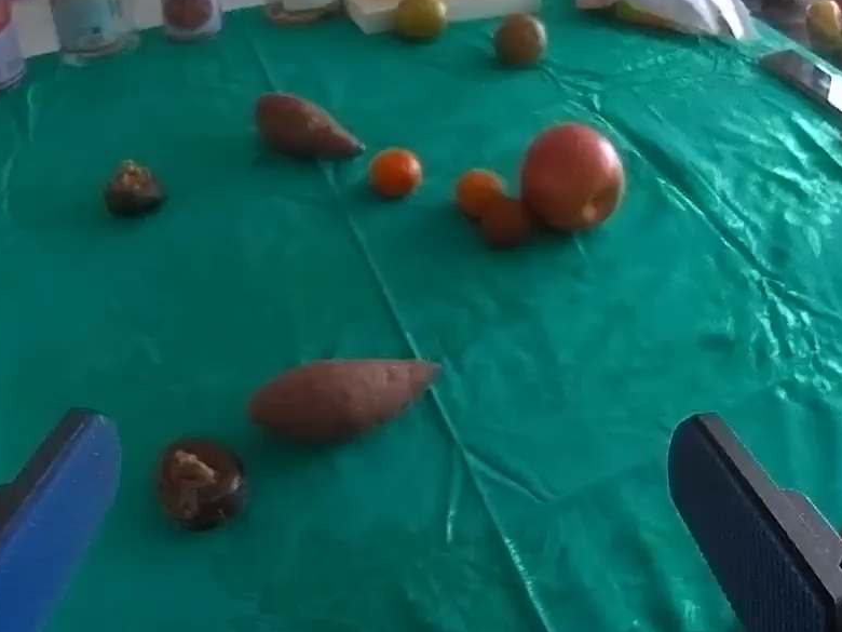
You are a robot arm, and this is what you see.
How long is the sweet potato at column 329, row 400, measured along its longest visible side? Answer: I'd put the sweet potato at column 329, row 400 at 73 mm.
Not the length, the width: how wide is the sweet potato at column 329, row 400? Answer: 37 mm
Now determine: the red apple at column 574, row 180 or the sweet potato at column 329, row 400, which is farther from the camera? Answer: The red apple is the more distant one.
How far is the sweet potato at column 329, row 400 located from the red apple at column 574, row 180? Answer: Somewhere around 195 mm.
